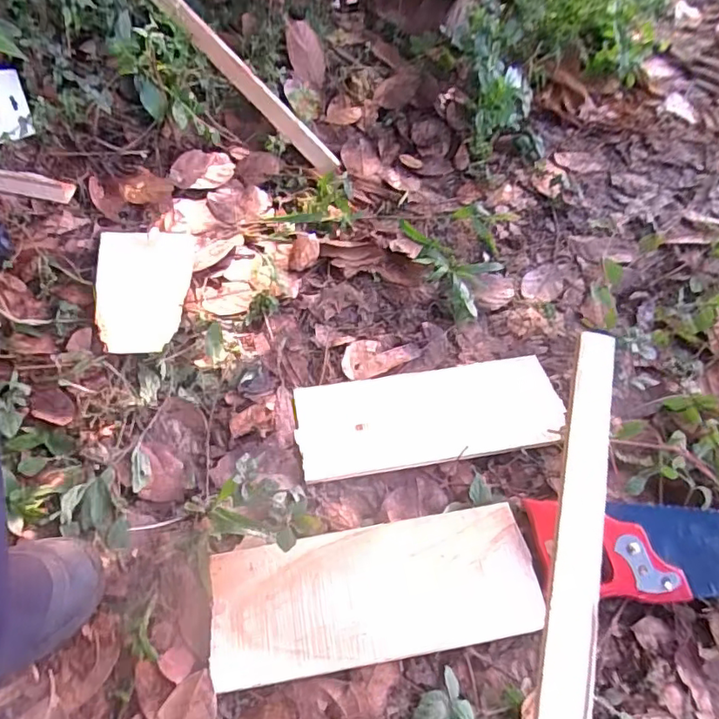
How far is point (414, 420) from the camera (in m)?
0.65
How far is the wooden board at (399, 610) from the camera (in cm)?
53.6
